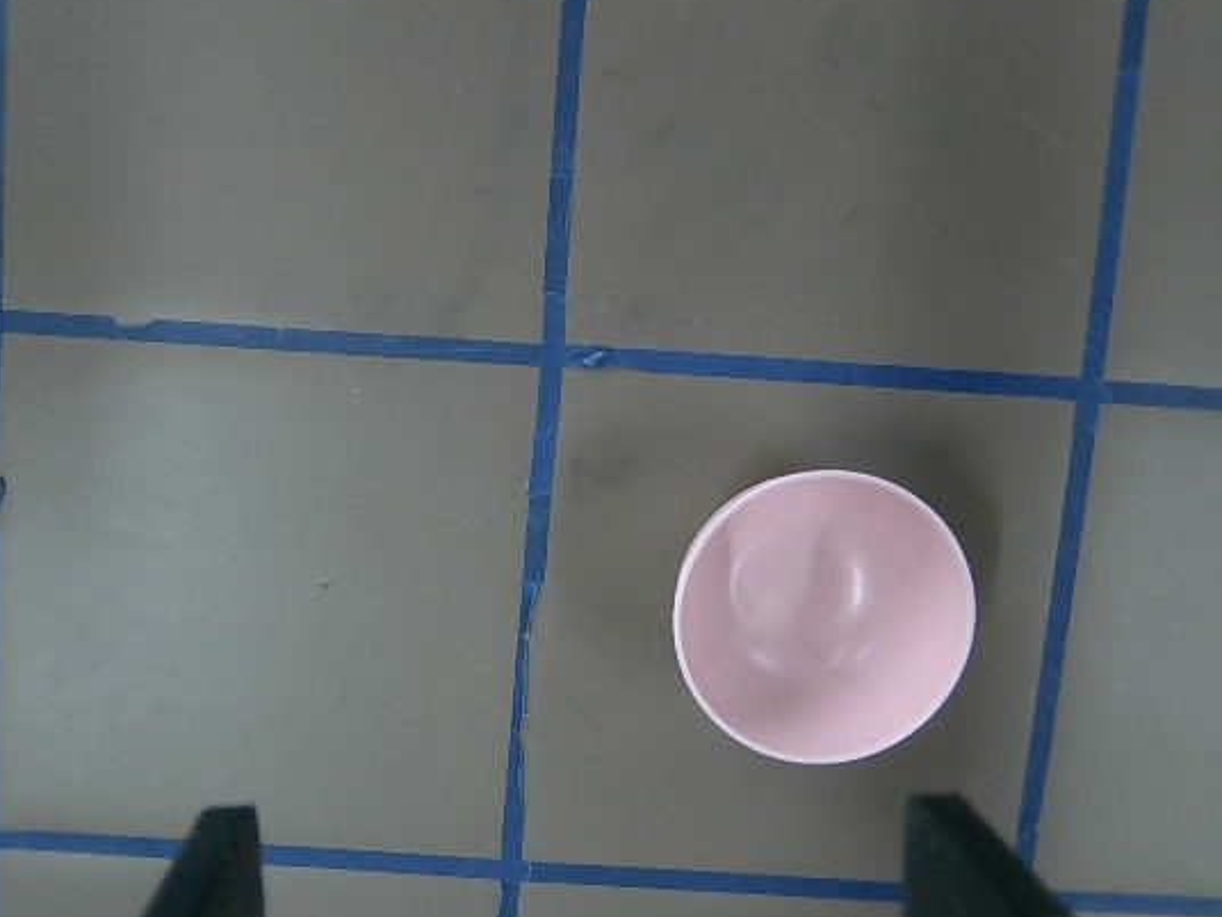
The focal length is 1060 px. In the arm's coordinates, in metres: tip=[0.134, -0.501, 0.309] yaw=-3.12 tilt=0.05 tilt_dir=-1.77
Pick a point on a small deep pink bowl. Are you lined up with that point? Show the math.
Small deep pink bowl: at (824, 617)
Going straight down, the gripper lands at: (524, 532)
Offset right in the image: about 0.132 m
Offset up in the image: about -0.040 m
Image right, in the arm's axes = (cos(yaw), sin(yaw)) = (cos(-3.12), sin(-3.12)) = (-1.000, -0.022)
Image up, in the arm's axes = (-sin(yaw), cos(yaw)) = (0.022, -1.000)
Move = offset right * image right + offset up * image up = 0.132 * (-1.000, -0.022) + (-0.040) * (0.022, -1.000) = (-0.133, 0.037) m
New position = tip + move = (0.134, -0.501) + (-0.133, 0.037) = (0.001, -0.464) m
Length of the move = sqrt((-0.133)^2 + 0.037^2) = 0.138 m
Lined up (within 0.02 m)? 0.138 >= 0.02, so no
